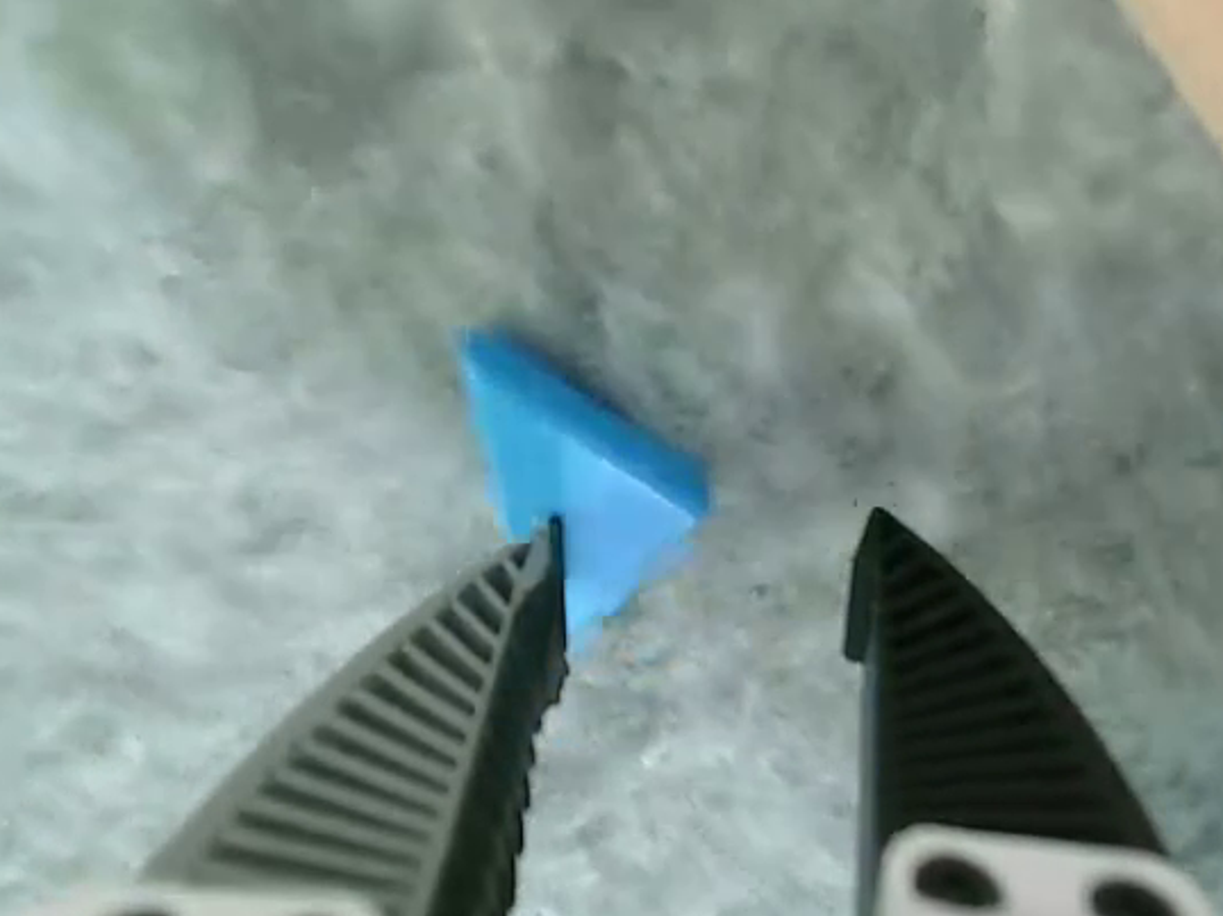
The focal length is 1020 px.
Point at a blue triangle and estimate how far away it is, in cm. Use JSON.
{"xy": [583, 487], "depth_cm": 11.5}
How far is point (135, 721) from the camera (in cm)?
13.1
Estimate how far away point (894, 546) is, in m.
0.117
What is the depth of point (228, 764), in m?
0.136
